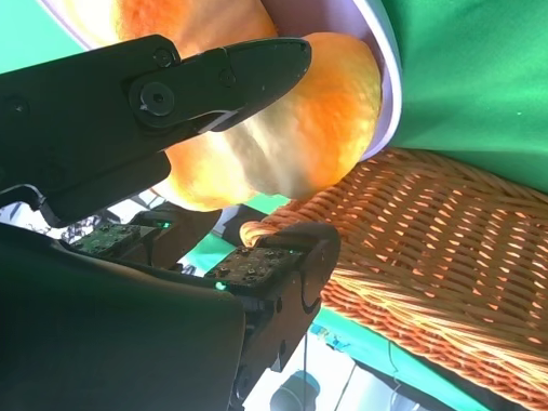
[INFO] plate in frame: Yes
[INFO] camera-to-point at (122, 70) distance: 3 inches
